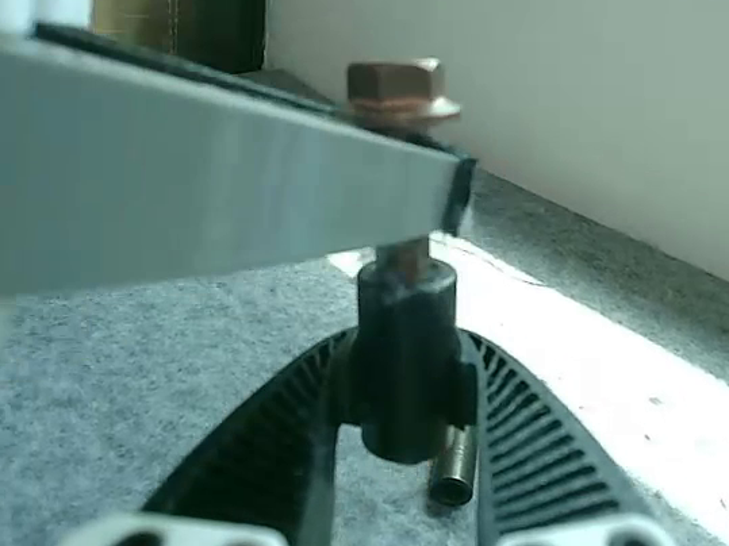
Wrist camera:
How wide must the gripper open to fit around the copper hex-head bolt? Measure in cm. 1.1 cm
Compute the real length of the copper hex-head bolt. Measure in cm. 1.6 cm
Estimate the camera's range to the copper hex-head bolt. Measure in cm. 10.2 cm
